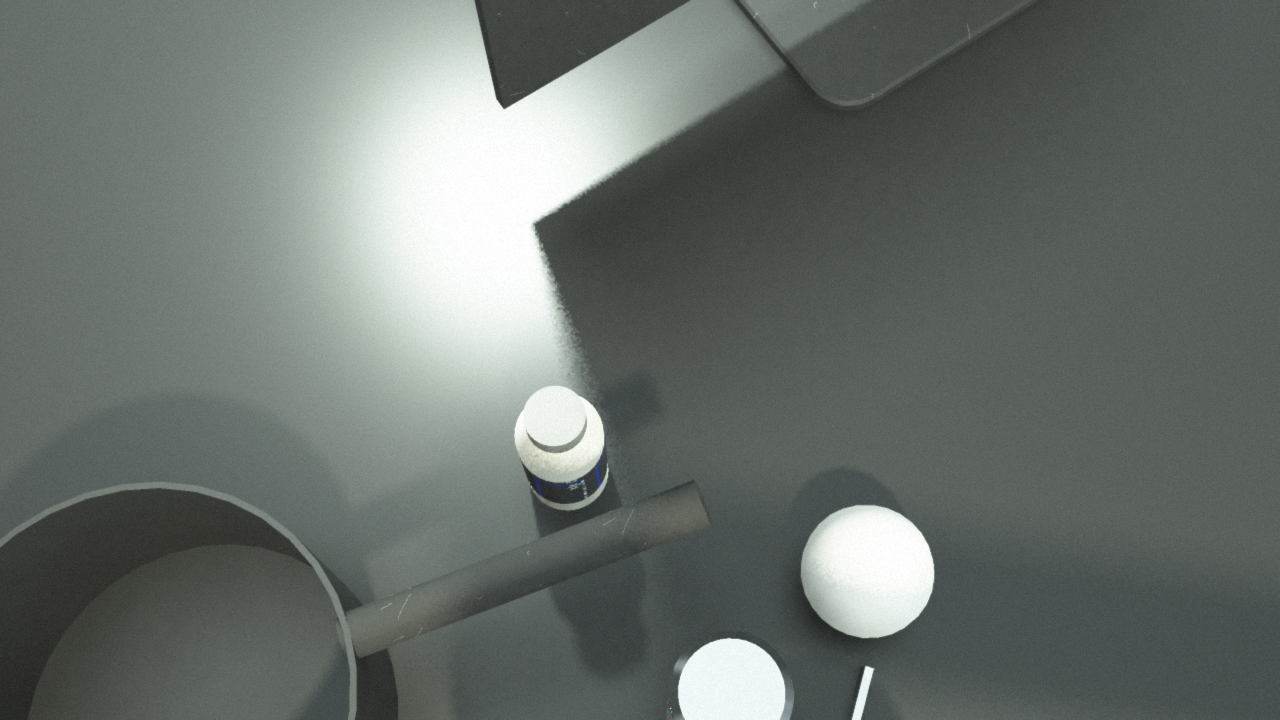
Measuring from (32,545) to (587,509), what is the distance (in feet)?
0.90

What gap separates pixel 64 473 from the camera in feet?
2.42

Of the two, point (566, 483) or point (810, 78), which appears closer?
point (566, 483)

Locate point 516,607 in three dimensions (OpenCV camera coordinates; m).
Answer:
(-0.065, 0.131, 0.709)

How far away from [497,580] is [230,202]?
0.33m

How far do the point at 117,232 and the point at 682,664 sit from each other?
0.44 meters

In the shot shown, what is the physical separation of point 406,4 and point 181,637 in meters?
0.40

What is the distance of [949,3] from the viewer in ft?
2.69

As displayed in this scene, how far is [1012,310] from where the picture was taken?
0.76 metres

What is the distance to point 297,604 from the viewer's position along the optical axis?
70.7 centimetres

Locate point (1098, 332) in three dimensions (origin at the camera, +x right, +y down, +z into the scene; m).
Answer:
(0.260, -0.016, 0.756)

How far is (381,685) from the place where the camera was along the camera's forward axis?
0.65 meters

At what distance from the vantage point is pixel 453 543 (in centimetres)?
72.1

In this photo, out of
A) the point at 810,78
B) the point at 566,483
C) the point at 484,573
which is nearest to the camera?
the point at 484,573

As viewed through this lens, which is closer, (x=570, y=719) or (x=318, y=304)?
(x=570, y=719)

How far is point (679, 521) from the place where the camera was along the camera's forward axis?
0.58 metres

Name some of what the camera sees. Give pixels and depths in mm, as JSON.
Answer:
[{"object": "bottle", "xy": [562, 448], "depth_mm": 638}]

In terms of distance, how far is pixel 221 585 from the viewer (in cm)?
71.0
